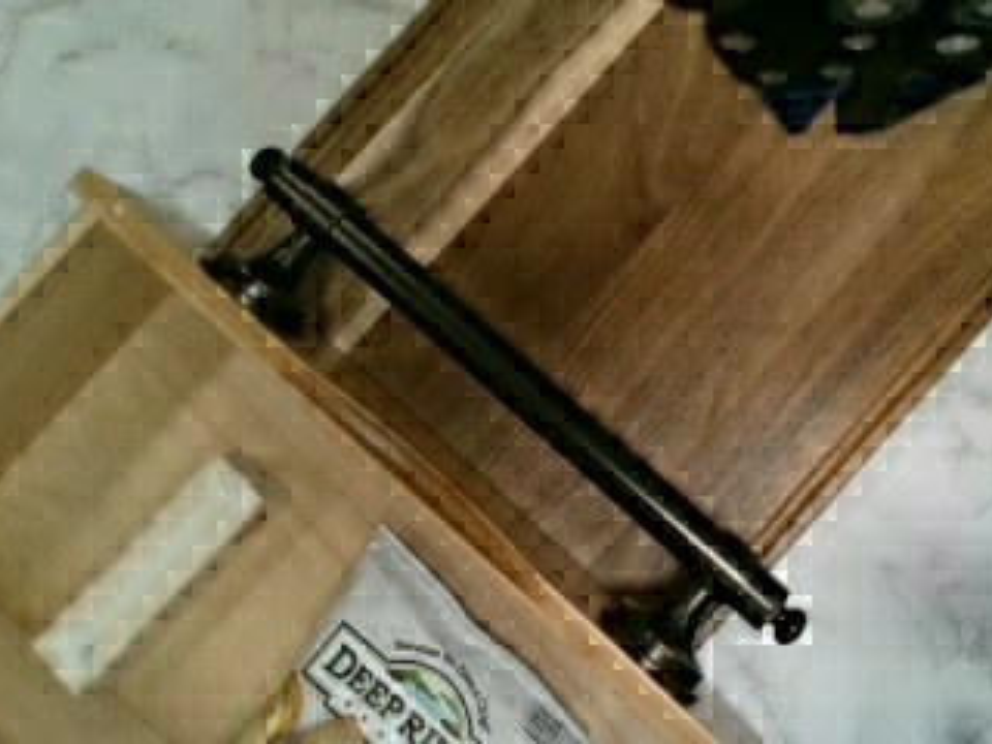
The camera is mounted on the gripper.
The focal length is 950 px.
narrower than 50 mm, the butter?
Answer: Yes
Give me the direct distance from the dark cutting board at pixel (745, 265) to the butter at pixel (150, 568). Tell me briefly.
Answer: Just about 303 mm.
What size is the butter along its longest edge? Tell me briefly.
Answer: Roughly 117 mm.
